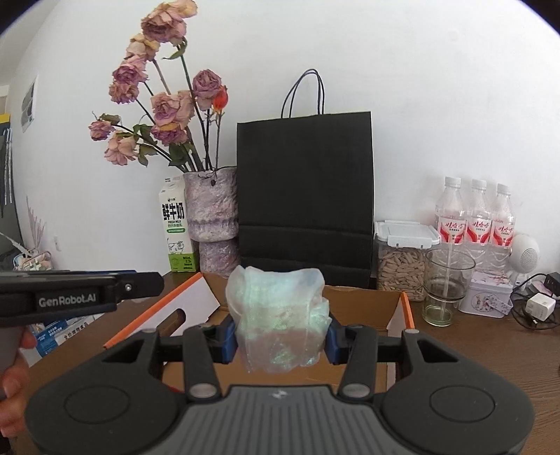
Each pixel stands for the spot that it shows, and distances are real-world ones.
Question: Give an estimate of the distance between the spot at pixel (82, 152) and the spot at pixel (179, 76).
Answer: 60.7 cm

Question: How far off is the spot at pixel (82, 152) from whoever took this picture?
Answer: 78.7 cm

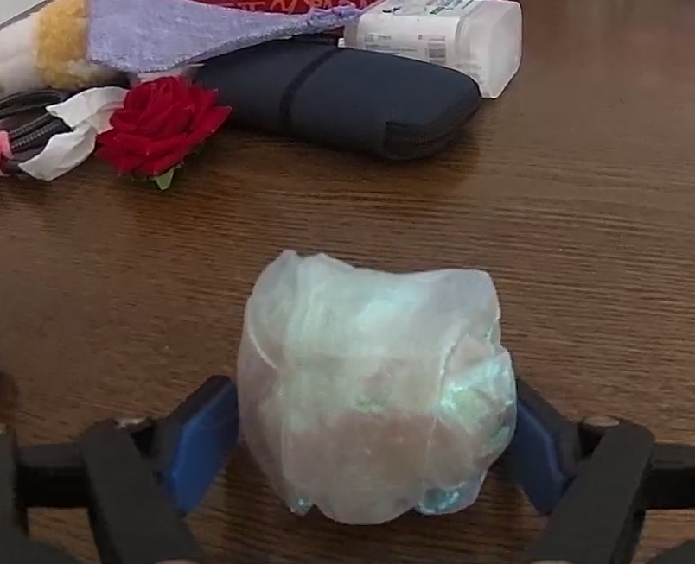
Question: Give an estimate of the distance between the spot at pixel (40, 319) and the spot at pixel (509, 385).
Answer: 17.1 cm

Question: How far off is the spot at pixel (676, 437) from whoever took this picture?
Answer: 15.9 cm

